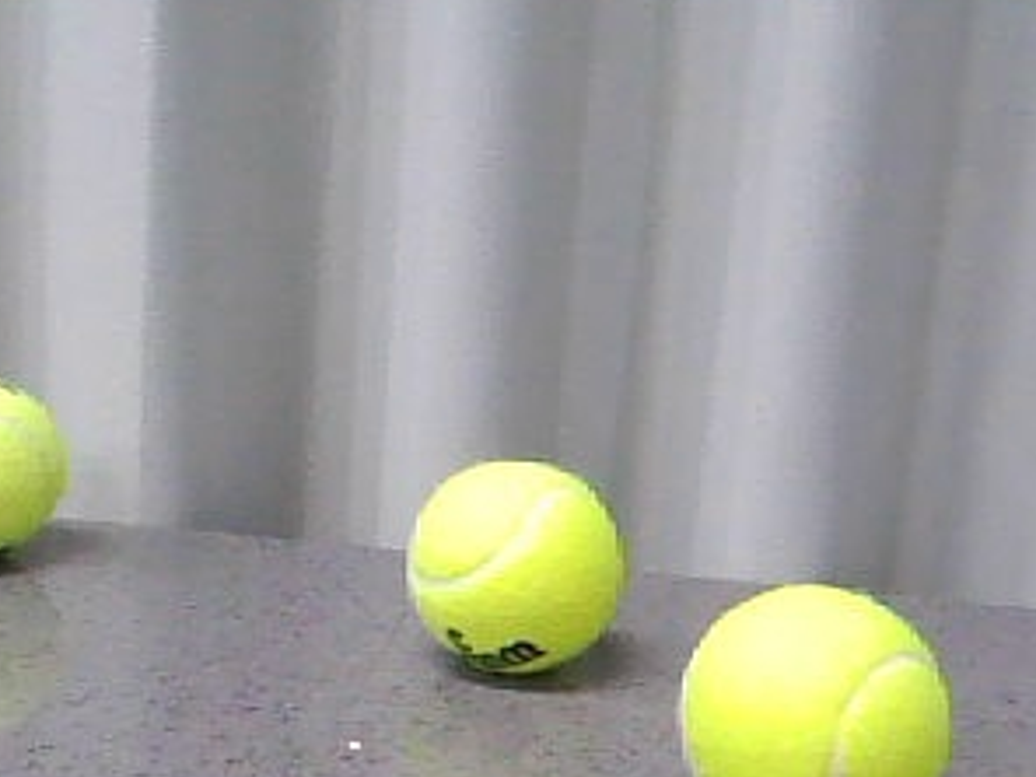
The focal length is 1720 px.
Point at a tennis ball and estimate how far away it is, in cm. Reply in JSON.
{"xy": [813, 701], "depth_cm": 40.6}
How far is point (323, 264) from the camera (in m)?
0.679
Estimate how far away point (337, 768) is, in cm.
45.7
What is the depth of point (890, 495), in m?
0.694
